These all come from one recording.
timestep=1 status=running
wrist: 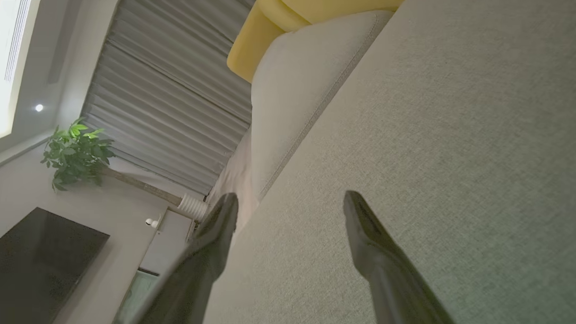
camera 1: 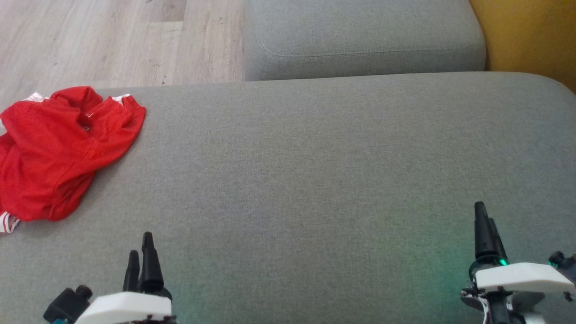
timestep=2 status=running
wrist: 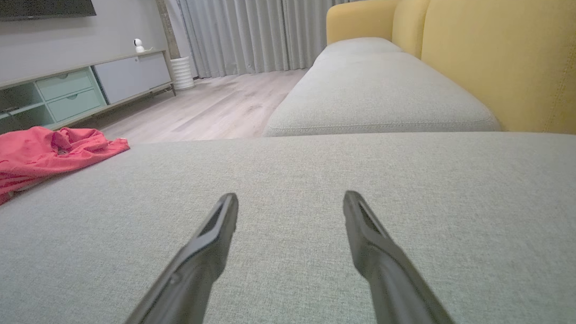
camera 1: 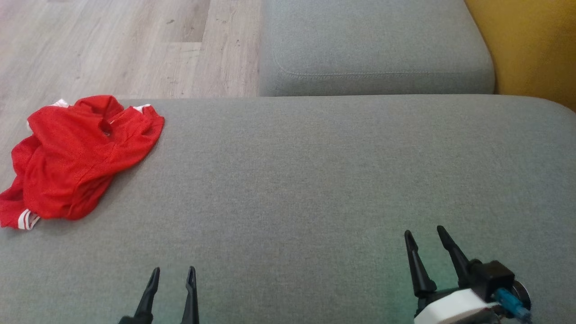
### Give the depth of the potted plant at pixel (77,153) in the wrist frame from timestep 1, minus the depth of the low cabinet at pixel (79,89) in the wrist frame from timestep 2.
94.5 centimeters

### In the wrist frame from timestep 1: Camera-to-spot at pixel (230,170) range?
361.7 centimeters

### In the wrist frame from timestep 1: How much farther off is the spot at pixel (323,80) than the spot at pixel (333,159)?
30.7 centimeters

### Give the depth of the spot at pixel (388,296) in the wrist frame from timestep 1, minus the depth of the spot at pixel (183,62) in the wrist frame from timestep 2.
-322.1 centimeters

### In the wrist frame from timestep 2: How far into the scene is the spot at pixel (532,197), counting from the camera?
24.6 centimeters

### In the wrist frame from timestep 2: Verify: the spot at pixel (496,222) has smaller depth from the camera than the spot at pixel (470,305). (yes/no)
no

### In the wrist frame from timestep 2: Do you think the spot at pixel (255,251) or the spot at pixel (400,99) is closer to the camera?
the spot at pixel (255,251)

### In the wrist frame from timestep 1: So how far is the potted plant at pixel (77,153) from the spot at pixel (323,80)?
339.8 centimeters

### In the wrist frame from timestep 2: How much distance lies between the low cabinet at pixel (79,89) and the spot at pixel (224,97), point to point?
116.8 centimeters

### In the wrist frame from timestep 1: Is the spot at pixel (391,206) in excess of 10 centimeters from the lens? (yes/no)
yes

